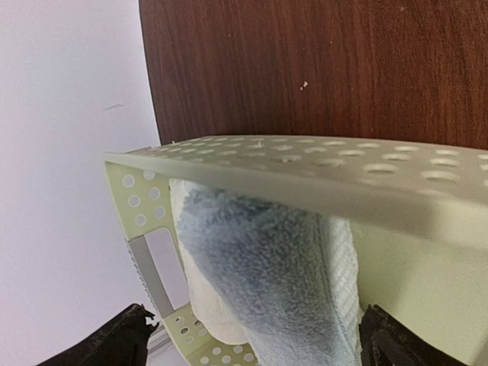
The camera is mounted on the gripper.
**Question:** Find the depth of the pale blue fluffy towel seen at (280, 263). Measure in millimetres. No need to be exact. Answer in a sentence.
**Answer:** In camera coordinates, the pale blue fluffy towel seen at (280, 263) has a depth of 94 millimetres.

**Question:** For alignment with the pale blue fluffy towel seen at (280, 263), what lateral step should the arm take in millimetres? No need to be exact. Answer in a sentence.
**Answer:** The left/right displacement of the pale blue fluffy towel seen at (280, 263) relative to the tool tip is 10 millimetres to the right.

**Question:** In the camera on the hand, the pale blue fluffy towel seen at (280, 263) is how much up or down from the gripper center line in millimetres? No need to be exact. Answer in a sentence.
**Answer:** The TCP, moving up or down in the tool frame to center on the pale blue fluffy towel seen at (280, 263), needs to go 23 millimetres up.

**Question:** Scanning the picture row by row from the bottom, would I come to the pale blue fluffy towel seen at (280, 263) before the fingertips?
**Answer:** No.

